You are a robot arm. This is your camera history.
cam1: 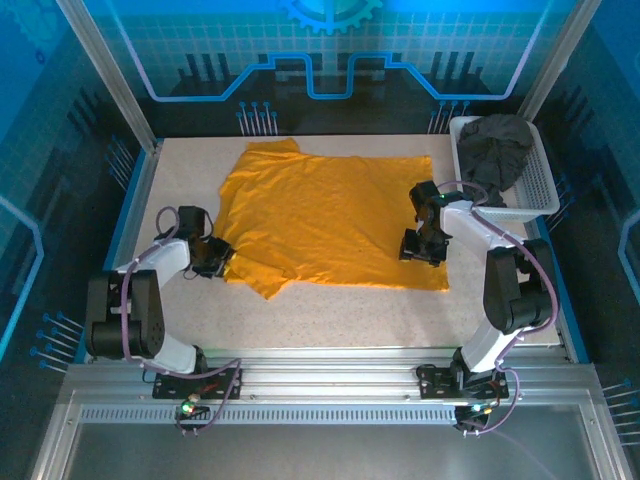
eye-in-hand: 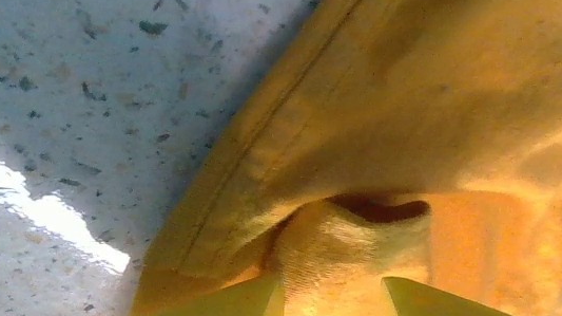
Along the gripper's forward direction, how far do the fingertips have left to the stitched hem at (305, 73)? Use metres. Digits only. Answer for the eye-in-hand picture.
0.012
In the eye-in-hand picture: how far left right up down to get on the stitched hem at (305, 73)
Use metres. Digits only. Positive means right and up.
(-0.006, 0.048)
